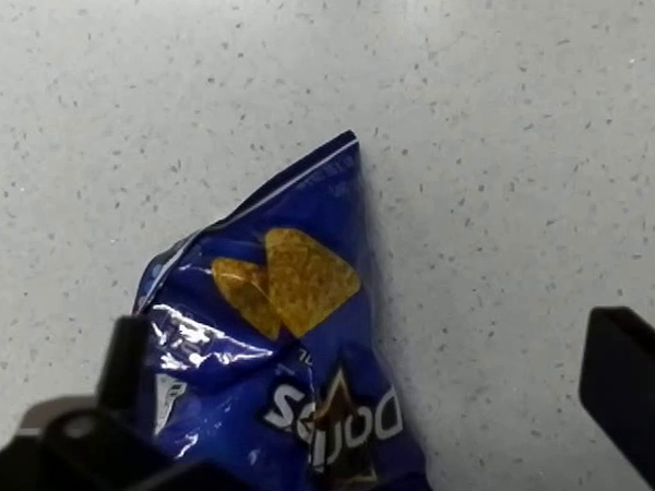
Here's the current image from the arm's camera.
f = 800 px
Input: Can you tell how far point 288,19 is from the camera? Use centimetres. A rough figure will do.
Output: 34 centimetres
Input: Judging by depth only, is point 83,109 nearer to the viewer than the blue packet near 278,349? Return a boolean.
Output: false
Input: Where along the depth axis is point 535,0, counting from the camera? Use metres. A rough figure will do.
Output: 0.34 metres
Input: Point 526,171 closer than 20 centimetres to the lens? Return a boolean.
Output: false
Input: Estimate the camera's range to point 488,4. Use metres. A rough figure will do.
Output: 0.34 metres
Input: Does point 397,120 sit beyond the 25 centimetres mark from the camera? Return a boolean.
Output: true
